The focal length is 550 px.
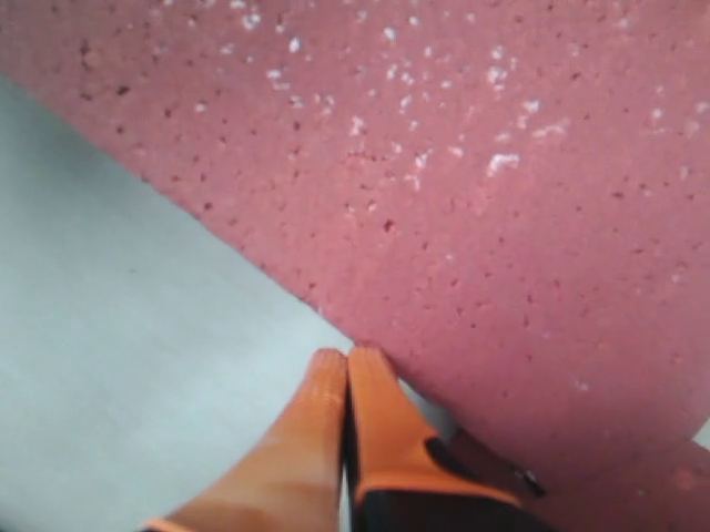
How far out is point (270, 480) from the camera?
0.225ft

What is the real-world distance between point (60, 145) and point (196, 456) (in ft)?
0.34

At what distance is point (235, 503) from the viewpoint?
6.3cm

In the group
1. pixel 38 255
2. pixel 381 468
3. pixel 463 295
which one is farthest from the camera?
pixel 38 255

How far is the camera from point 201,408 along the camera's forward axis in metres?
0.17

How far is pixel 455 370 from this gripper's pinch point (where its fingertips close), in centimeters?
2.3

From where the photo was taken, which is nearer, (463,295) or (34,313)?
(463,295)

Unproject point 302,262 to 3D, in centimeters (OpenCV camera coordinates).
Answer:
(-1.1, 0.4, 11.2)

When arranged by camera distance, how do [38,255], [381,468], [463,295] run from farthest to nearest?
[38,255] > [463,295] > [381,468]

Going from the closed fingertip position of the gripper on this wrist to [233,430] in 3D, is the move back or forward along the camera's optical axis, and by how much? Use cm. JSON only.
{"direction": "forward", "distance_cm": 5.5}

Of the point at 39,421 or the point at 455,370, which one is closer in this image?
the point at 455,370

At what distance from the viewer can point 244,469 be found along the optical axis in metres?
0.07

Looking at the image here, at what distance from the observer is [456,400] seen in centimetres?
12.4

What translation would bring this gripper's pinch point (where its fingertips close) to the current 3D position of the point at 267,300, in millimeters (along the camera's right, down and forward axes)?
(-26, -14, 48)

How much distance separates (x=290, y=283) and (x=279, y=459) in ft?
0.15

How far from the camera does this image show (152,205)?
159 millimetres

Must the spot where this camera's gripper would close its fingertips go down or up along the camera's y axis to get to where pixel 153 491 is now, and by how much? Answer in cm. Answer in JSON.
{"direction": "down", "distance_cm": 4.8}

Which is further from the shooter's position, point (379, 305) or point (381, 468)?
point (379, 305)

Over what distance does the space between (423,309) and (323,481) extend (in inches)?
2.07

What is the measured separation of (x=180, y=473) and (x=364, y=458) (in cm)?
12.3

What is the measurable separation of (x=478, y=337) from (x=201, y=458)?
0.350ft

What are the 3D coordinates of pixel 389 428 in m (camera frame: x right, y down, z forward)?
(0.005, 0.028, 0.083)

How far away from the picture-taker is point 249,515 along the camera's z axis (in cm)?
6.0

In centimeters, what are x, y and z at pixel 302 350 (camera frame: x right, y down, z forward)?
(-1.6, 3.4, 17.3)

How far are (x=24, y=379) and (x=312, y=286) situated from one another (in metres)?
0.10

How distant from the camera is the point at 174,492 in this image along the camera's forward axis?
0.18 meters

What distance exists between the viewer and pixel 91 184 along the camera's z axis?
6.13 inches
